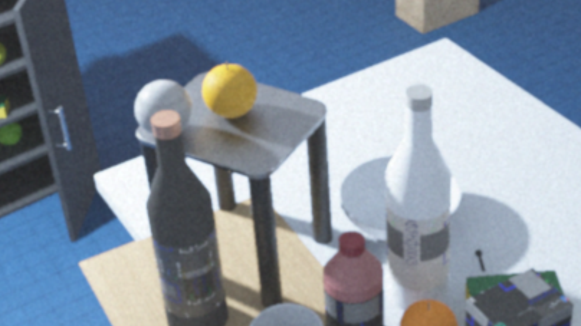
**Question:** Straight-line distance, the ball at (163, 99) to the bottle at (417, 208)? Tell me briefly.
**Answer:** The distance is about 0.31 metres.

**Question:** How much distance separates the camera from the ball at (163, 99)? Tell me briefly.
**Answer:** Depth: 1.21 metres.

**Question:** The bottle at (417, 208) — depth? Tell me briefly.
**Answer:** It's about 1.19 metres away.

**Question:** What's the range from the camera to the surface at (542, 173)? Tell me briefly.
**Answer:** Somewhere near 1.49 metres.

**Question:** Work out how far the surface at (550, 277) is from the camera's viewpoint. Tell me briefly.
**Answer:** Roughly 1.27 metres.

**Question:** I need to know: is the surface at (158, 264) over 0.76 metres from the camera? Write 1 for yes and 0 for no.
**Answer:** 1

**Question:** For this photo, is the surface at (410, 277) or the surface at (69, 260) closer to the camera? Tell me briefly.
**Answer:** It's the surface at (410, 277).

